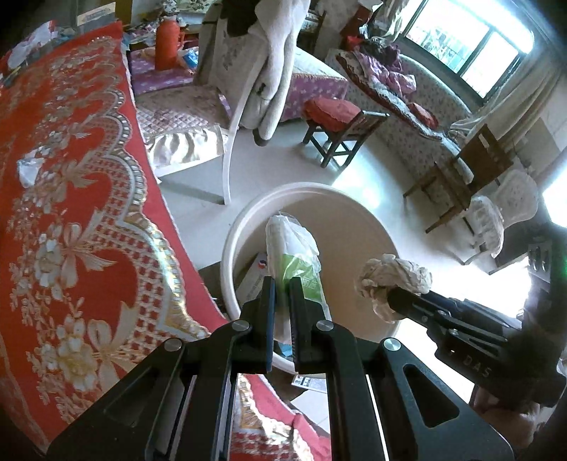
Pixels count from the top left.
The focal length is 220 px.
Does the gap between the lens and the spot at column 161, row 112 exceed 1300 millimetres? no
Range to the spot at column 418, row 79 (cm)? 165.9 centimetres.
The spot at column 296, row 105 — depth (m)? It's 1.361 metres away.
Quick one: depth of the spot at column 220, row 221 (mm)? Roughly 1009 millimetres.
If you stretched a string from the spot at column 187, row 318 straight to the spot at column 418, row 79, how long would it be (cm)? Best guess: 287.8 centimetres.
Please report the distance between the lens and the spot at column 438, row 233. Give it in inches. I'd say 58.5 inches.
